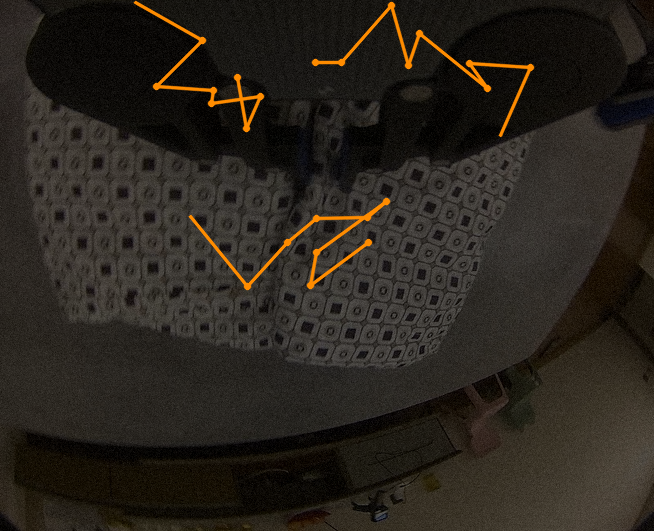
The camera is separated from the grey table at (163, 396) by 23 centimeters.
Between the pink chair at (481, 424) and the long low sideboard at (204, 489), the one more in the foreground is the long low sideboard.
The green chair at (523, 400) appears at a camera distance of 161 centimeters.
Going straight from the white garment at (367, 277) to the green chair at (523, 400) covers 225 centimeters.
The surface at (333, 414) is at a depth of 34 centimeters.
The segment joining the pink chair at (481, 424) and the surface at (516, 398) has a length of 31 centimeters.
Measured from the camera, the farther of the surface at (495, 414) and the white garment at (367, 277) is the surface at (495, 414).
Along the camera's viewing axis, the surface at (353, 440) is 124 centimeters out.
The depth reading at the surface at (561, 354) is 223 centimeters.
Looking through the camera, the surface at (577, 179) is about 25 centimeters away.
